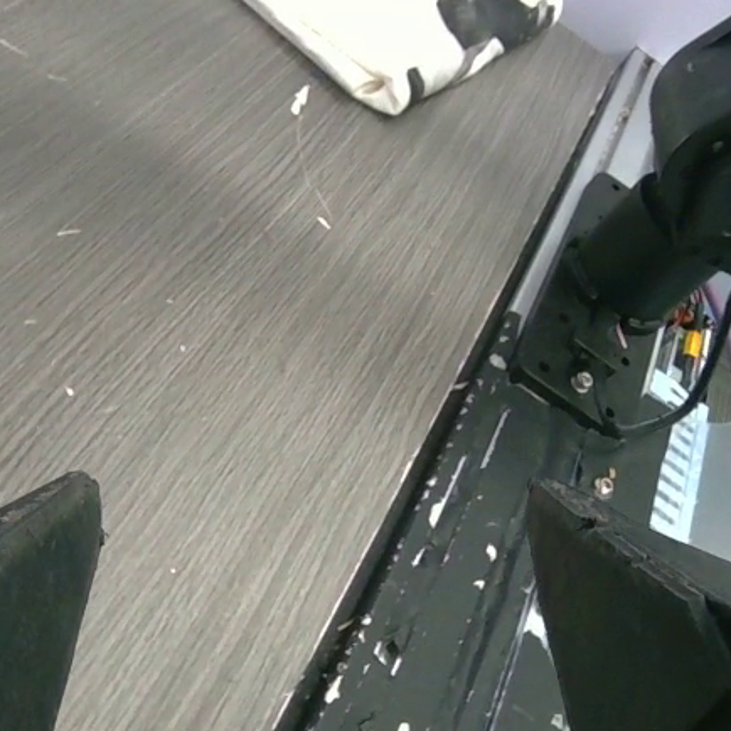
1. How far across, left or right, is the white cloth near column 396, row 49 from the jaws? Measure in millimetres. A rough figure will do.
45 right
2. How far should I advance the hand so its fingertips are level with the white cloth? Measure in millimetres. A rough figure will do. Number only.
350
